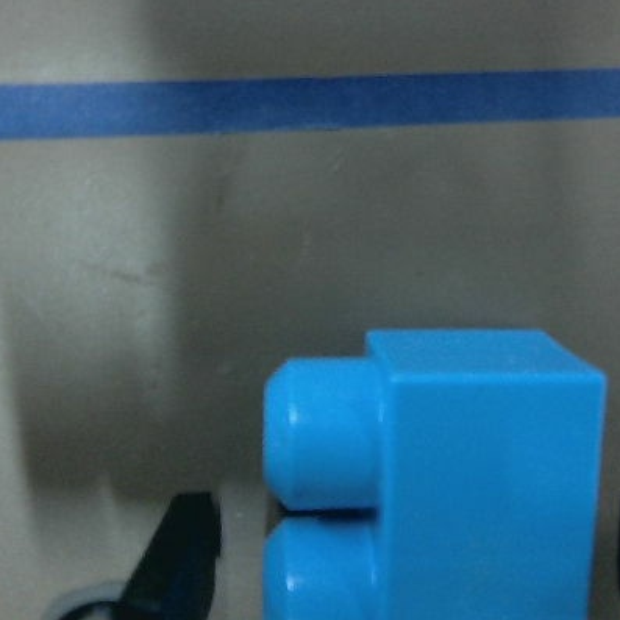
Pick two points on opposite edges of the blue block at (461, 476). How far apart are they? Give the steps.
Physical size: about 5.6 cm
Opposite edges: (266, 476), (597, 476)
Size in the image = 597 - 266 = 331 px
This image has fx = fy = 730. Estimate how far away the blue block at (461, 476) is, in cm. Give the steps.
Depth = focal length * physical size / size in the image = 730 * 5.6 / 331 = 12.4 cm
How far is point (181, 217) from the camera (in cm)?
14.2
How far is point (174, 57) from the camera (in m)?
0.137
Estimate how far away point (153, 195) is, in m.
0.141
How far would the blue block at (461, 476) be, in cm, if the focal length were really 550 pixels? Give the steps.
Depth = focal length * physical size / size in the image = 550 * 5.6 / 331 = 9.3 cm
